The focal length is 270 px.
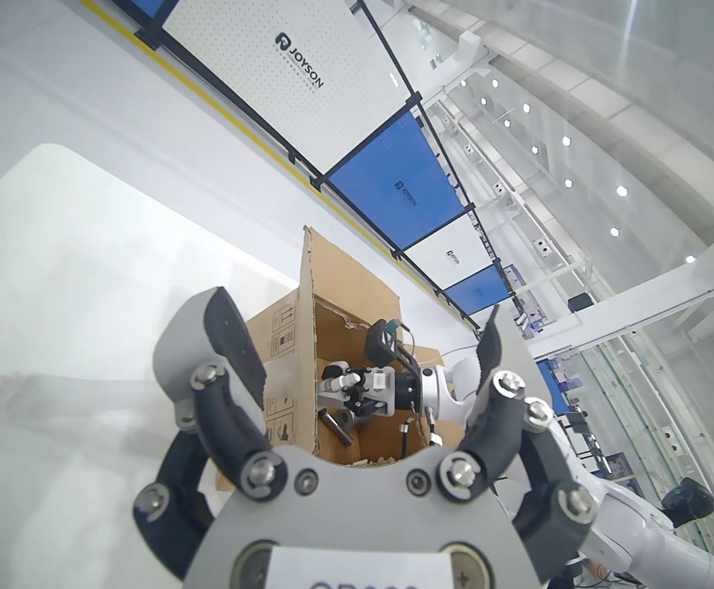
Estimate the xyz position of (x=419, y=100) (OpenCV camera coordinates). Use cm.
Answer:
(44.0, -152.6, 203.3)

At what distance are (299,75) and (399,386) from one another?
2268 mm

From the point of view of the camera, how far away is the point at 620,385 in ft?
16.857

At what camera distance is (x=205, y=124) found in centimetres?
161.8

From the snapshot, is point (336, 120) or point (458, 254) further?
point (458, 254)

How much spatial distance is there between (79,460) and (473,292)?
14.755 feet

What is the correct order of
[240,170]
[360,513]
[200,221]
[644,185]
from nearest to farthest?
[360,513] < [200,221] < [240,170] < [644,185]

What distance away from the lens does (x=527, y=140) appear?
6272mm

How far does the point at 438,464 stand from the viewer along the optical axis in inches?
2.35

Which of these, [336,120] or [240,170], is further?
[336,120]

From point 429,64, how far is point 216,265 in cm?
754.6

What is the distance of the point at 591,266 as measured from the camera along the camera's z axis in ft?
17.543

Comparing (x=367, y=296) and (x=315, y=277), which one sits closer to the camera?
(x=315, y=277)

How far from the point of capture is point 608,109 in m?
4.332

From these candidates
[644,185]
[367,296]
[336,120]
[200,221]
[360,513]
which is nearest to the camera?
[360,513]

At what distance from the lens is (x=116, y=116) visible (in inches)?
44.61

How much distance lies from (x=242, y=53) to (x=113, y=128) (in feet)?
3.556

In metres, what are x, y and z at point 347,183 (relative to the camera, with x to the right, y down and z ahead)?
(-0.152, -1.071, 2.554)

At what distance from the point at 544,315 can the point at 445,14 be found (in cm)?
733.8

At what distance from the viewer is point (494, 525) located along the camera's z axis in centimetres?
5.1

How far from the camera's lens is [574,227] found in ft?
18.901

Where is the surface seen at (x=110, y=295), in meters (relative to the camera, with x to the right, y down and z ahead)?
(-0.328, 0.001, 0.329)

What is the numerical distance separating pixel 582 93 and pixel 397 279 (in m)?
5.394
